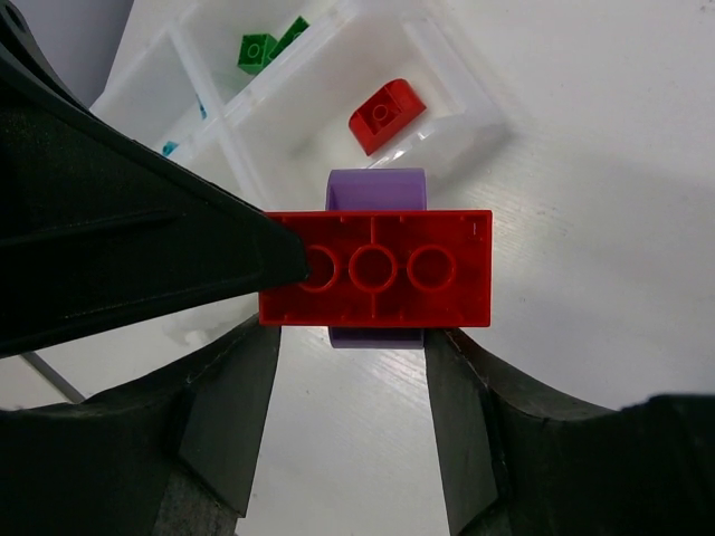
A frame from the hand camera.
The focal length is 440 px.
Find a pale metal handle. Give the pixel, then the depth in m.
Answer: Not in this picture.
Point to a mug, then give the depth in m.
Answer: No mug in view.
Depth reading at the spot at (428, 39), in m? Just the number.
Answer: 0.328
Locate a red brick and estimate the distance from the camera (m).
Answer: (384, 115), 0.354 m
